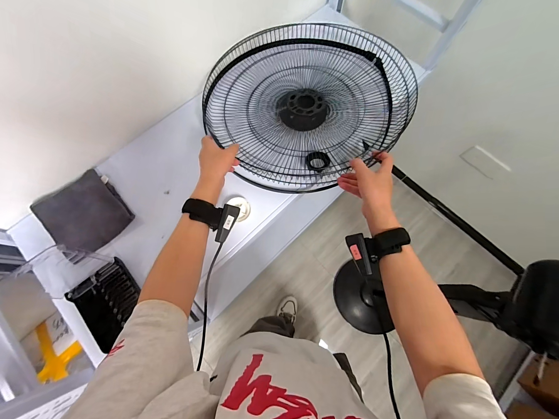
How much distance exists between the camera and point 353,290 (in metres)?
1.325

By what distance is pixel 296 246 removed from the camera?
4.641 feet

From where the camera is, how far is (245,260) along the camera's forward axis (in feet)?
4.123

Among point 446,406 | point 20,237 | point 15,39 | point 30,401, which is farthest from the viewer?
point 20,237

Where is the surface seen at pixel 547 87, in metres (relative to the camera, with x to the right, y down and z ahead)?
(0.975, -0.444, 0.875)

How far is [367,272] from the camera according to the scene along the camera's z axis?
400 mm

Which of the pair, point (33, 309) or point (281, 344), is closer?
point (281, 344)

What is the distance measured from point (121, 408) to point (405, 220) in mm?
1718

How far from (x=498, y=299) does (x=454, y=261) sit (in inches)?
41.46

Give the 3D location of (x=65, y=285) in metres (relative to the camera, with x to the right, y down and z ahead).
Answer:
(-0.451, 0.162, 0.509)

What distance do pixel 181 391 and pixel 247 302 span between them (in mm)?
1181

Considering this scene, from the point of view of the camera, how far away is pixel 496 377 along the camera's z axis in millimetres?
1248

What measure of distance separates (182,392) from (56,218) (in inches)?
20.26

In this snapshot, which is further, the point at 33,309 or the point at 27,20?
the point at 33,309

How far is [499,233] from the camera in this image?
4.060 feet

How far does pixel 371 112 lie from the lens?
2.054 ft

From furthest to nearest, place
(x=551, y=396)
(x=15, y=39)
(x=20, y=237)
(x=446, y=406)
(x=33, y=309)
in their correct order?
(x=551, y=396)
(x=33, y=309)
(x=20, y=237)
(x=15, y=39)
(x=446, y=406)

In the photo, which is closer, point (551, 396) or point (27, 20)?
point (27, 20)

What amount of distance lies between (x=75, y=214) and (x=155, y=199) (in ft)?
0.535

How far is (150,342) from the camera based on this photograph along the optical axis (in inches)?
11.11

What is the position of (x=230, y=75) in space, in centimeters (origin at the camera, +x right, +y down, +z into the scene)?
(-13.9, -37.9, 68.1)

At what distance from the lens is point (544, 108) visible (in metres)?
0.884

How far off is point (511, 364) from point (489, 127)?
1.140 metres
